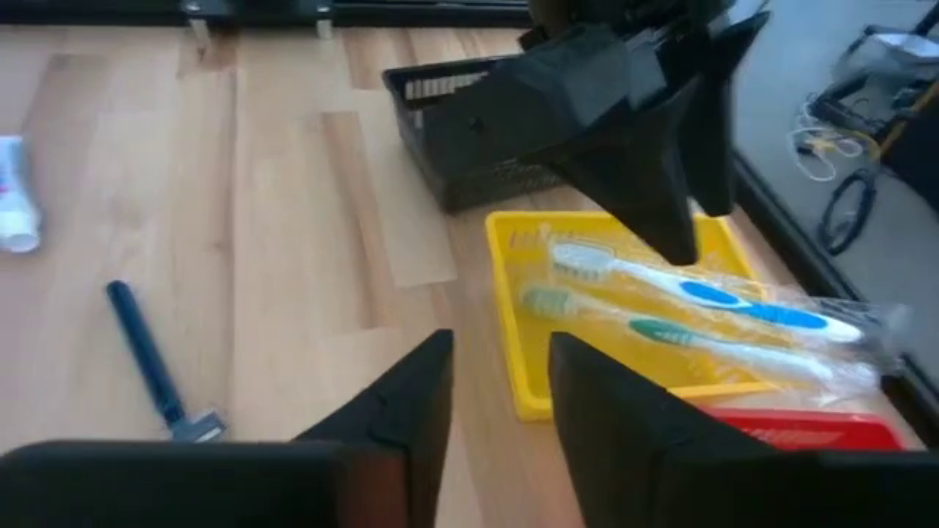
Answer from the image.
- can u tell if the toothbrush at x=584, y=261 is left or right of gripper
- From what I can see, right.
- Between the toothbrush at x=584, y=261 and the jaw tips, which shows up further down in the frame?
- In the frame, the jaw tips appear further down.
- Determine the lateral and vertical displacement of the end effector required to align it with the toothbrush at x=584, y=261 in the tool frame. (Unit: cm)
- The gripper should go 6cm right and 3cm down.
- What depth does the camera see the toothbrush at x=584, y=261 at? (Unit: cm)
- The toothbrush at x=584, y=261 sits about 26cm away.
